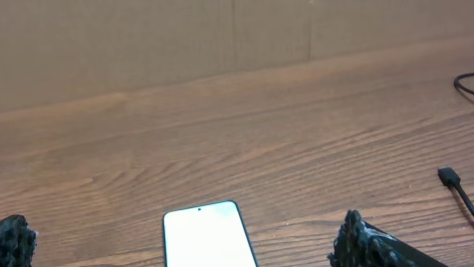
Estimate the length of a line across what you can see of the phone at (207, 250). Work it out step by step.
Real size ≈ 7.5 cm
Endpoints: (165, 253), (251, 248)
Size in pixels = √((251 − 165)² + (253 − 248)²) = 86 px
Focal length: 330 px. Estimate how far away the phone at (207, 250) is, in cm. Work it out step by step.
Distance from the camera = focal length × real size / size in pixels = 330 × 7.5 / 86 = 28.8 cm
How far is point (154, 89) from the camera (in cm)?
61.3
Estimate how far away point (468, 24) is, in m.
0.647
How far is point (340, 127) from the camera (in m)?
0.430
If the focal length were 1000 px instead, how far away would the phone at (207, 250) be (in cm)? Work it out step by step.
Distance from the camera = focal length × real size / size in pixels = 1000 × 7.5 / 86 = 87.2 cm
